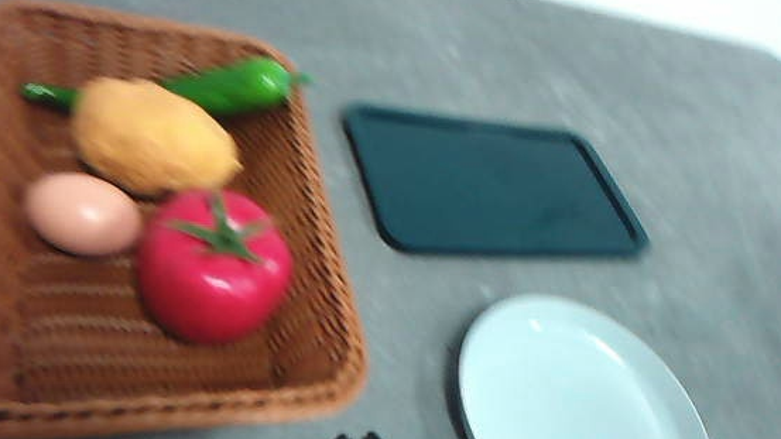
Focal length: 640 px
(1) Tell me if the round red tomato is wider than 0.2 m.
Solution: nope
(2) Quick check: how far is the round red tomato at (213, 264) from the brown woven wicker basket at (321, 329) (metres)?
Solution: 0.070 m
